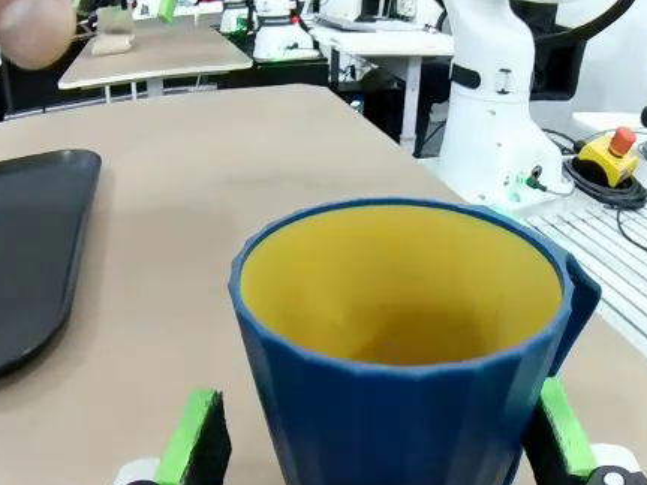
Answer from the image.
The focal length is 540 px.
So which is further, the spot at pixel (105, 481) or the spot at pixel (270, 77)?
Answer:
spot at pixel (270, 77)
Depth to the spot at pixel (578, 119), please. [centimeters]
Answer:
101.1
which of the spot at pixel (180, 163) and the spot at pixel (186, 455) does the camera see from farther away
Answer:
spot at pixel (180, 163)
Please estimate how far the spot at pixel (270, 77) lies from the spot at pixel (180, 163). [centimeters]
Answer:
131.7
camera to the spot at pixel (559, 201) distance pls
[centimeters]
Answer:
73.9
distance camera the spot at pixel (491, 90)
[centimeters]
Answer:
66.9
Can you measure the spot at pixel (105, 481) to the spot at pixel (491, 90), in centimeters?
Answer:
63.7
